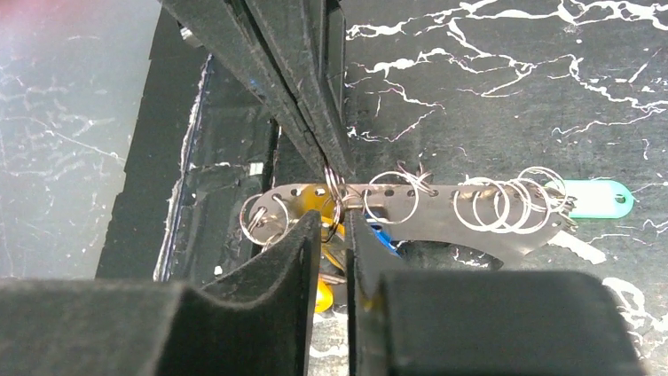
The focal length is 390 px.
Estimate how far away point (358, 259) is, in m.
0.092
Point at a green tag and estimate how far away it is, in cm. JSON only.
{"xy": [605, 199], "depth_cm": 21.8}
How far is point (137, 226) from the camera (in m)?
0.279
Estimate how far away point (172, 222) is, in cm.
27.5
